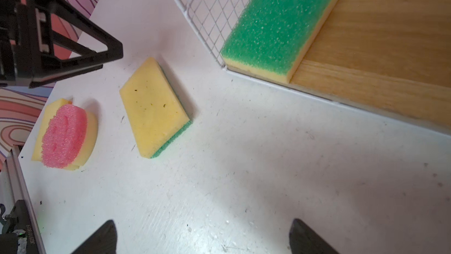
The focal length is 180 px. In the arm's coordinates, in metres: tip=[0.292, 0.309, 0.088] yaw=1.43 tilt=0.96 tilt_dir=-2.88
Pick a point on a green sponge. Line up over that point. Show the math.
Green sponge: pixel (280, 15)
Going straight down, the gripper lands at: (245, 221)
Offset right in the image ≈ 0.055 m
Offset up in the image ≈ 0.154 m
Image right, in the arm's axes = (cos(yaw), sin(yaw)) = (cos(1.43), sin(1.43)) = (0.140, 0.990)
Image up, in the arm's axes = (-sin(yaw), cos(yaw)) = (-0.990, 0.140)
Move = offset right · image right + offset up · image up = 0.055 · (0.140, 0.990) + 0.154 · (-0.990, 0.140) = (-0.145, 0.076) m
Goal = tip + move = (0.292, 0.309) + (-0.145, 0.076) = (0.147, 0.385) m
Length of the move = √((-0.145)² + 0.076²) = 0.164 m
Lined up before moving (within 0.02 m)? 0.164 ≥ 0.02, so no
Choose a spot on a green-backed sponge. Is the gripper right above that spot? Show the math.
Green-backed sponge: pixel (153, 105)
Going straight down, the gripper lands at: (245, 221)
Offset right in the image ≈ -0.104 m
Offset up in the image ≈ 0.120 m
Image right, in the arm's axes = (cos(yaw), sin(yaw)) = (cos(1.43), sin(1.43)) = (0.140, 0.990)
Image up, in the arm's axes = (-sin(yaw), cos(yaw)) = (-0.990, 0.140)
Move = offset right · image right + offset up · image up = -0.104 · (0.140, 0.990) + 0.120 · (-0.990, 0.140) = (-0.133, -0.086) m
Goal = tip + move = (0.292, 0.309) + (-0.133, -0.086) = (0.159, 0.223) m
Length of the move = √((-0.133)² + (-0.086)²) = 0.158 m
Lined up (within 0.02 m)? 0.158 ≥ 0.02, so no
